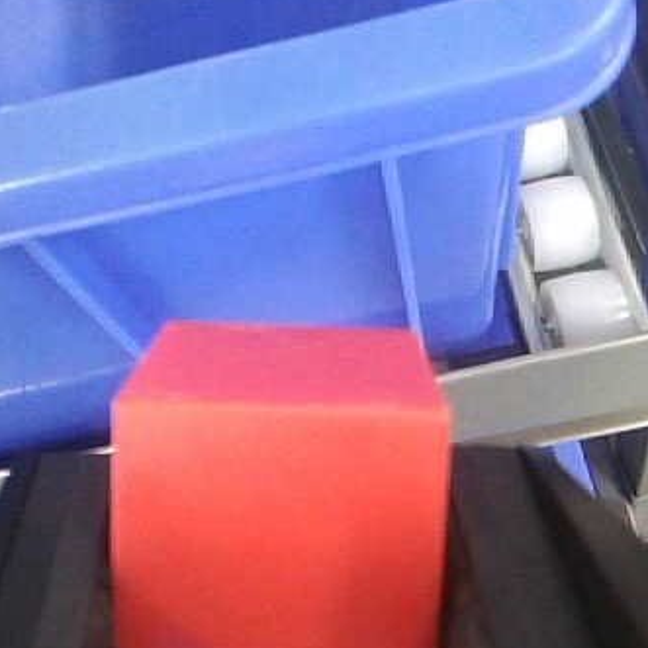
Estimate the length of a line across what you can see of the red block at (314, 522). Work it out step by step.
Physical size ≈ 3.2 cm
Edge pixels: (114, 516), (445, 526)
Apparent size = √((445 − 114)² + (526 − 516)²) = 331 px
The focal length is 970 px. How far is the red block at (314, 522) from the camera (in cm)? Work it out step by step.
Distance = focal length × physical size ÷ apparent size = 970 × 3.2 ÷ 331 = 9.4 cm
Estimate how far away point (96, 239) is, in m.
0.194
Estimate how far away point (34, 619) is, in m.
0.082
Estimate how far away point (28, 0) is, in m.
0.399
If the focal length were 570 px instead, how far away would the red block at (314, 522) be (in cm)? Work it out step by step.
Distance = focal length × physical size ÷ apparent size = 570 × 3.2 ÷ 331 = 5.5 cm
